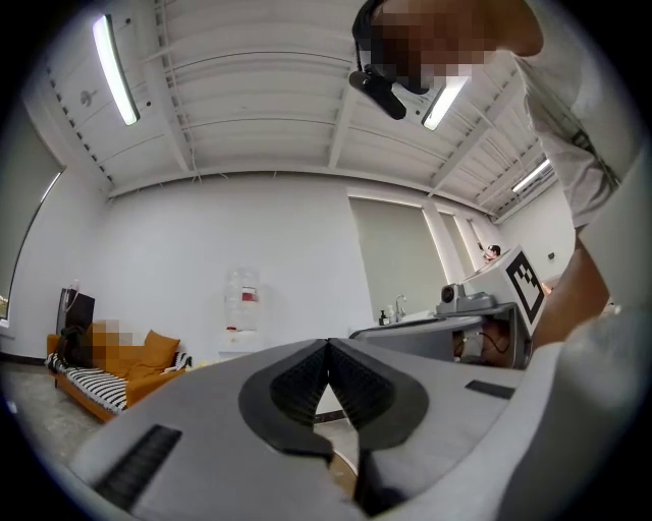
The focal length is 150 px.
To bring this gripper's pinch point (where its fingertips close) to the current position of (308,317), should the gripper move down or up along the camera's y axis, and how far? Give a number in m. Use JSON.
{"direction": "down", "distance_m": 0.460}

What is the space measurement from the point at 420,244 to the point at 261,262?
219.7 centimetres

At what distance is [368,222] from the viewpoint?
2063 millimetres

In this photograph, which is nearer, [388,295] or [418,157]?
[388,295]

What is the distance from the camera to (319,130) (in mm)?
1549

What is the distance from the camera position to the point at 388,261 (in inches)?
73.89

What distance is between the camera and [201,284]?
121.4cm

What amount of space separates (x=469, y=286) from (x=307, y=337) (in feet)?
4.341

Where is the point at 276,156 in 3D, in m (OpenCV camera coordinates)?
(-0.681, -1.411, 1.789)

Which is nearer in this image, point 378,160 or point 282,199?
point 282,199

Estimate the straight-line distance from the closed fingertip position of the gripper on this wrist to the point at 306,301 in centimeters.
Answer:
131.3

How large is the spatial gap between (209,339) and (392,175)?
312.7 cm

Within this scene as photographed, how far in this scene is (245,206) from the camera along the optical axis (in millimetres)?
1638

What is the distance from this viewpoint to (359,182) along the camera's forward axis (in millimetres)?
2193

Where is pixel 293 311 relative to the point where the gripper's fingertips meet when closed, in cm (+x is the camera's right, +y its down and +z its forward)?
(-30.2, 40.4, 119.7)

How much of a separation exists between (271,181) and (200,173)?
100.7 cm

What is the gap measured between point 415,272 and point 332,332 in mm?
1381

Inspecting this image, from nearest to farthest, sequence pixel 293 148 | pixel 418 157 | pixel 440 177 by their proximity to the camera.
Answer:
pixel 293 148 → pixel 418 157 → pixel 440 177

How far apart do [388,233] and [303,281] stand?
1.389 metres

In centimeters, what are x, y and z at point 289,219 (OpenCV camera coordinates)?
(-42.1, -46.7, 168.0)

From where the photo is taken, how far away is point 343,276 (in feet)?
5.048

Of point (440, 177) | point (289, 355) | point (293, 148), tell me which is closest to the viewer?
point (289, 355)

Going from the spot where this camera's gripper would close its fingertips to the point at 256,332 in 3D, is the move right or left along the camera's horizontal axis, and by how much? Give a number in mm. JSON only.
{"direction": "left", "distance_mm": 533}

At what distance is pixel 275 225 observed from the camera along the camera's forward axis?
1611 mm

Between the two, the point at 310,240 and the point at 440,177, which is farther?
the point at 440,177

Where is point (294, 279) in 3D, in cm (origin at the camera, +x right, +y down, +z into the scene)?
(-30.3, 17.9, 142.5)

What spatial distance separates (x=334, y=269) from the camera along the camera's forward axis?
5.081 feet
